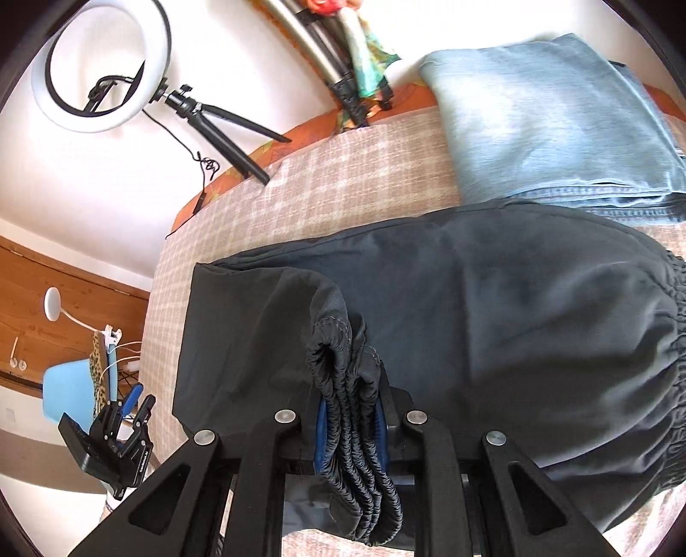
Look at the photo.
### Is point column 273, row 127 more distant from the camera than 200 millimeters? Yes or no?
Yes

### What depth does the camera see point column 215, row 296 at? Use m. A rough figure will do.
0.29 meters

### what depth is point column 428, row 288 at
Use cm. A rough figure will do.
14 centimeters

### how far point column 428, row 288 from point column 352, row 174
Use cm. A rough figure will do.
17 centimeters

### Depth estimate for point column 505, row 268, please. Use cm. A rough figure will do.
12 centimeters

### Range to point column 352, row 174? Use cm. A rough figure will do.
25 centimeters

